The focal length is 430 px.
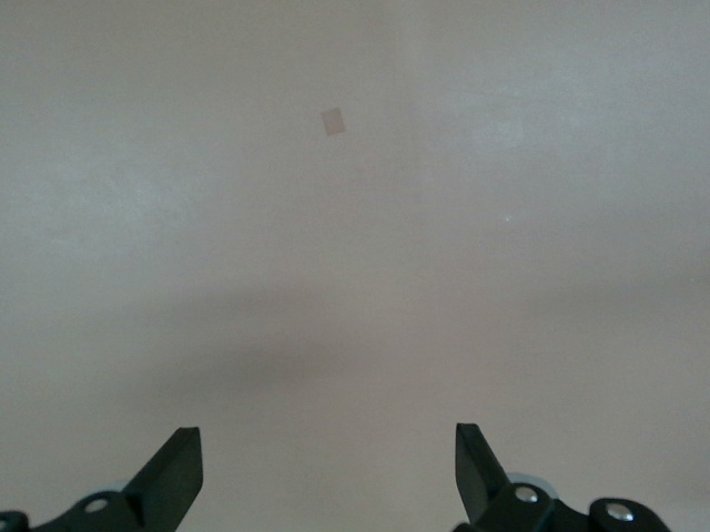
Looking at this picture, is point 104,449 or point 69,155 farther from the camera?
point 104,449

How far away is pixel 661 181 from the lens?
507 mm

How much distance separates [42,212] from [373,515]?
602 millimetres

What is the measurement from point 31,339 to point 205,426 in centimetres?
26.0

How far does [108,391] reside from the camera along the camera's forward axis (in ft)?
1.92

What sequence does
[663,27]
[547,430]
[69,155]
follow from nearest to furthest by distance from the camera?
[663,27], [69,155], [547,430]

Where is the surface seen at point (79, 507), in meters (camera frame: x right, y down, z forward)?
(-0.068, 0.058, 0.104)

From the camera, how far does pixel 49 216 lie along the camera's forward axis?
54.1cm

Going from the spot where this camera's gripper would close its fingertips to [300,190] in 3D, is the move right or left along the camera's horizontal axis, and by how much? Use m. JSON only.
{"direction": "left", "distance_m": 0.061}

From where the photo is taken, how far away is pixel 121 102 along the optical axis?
20.19 inches

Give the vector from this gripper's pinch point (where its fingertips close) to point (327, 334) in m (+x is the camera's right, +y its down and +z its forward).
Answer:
(-0.030, 0.020, 0.396)

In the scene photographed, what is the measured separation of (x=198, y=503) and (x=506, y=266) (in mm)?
545

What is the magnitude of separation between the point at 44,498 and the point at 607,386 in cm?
80.5

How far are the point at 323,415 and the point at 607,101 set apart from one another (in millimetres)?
524

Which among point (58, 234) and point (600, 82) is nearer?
point (600, 82)

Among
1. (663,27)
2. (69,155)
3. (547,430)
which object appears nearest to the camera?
(663,27)

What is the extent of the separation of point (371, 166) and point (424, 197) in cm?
7.5

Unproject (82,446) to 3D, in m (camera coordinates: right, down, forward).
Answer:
(-0.391, 0.249, 0.604)

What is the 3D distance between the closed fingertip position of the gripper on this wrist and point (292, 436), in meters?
0.46

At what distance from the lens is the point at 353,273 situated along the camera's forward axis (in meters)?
0.54

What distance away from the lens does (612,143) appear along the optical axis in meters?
0.50

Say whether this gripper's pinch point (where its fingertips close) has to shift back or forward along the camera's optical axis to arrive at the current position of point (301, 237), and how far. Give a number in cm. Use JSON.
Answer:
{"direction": "forward", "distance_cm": 37.3}

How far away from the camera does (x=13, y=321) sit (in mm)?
570

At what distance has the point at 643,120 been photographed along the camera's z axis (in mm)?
495

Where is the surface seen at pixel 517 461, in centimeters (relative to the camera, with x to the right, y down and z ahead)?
(21.8, 26.1, 58.4)

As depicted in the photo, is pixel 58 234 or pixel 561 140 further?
pixel 58 234

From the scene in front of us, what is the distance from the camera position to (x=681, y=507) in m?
0.59
